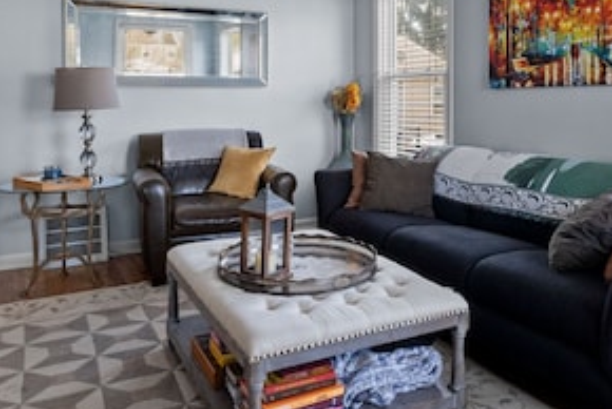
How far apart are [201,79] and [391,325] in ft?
10.8

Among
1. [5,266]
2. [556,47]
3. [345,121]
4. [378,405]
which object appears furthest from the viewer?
[345,121]

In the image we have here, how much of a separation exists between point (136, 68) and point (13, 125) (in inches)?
35.6

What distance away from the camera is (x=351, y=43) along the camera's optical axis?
5282 millimetres

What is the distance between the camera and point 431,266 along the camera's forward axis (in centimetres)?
287

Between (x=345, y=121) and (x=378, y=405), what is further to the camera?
(x=345, y=121)

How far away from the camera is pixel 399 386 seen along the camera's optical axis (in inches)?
84.8

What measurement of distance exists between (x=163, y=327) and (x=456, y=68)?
8.24ft

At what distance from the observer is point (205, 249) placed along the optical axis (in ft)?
8.90

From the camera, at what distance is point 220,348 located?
2.32 meters

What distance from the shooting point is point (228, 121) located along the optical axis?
4925 mm

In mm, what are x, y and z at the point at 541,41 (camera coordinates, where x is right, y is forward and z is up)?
(1395, 3311, 965)

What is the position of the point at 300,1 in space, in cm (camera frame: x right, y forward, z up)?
(-4, 501, 178)

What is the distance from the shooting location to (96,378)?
2682mm

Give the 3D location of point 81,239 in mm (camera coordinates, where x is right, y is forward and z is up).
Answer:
(-1598, 4588, -214)

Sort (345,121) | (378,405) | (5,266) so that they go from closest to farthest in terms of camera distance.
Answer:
(378,405) → (5,266) → (345,121)

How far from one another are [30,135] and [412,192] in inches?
107

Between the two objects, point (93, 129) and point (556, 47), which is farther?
point (93, 129)

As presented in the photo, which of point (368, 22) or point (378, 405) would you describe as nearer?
point (378, 405)

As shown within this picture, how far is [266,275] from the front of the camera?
7.50 ft

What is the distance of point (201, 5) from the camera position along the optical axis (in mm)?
4672

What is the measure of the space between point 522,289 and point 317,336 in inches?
35.6

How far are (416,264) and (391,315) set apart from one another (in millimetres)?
1031
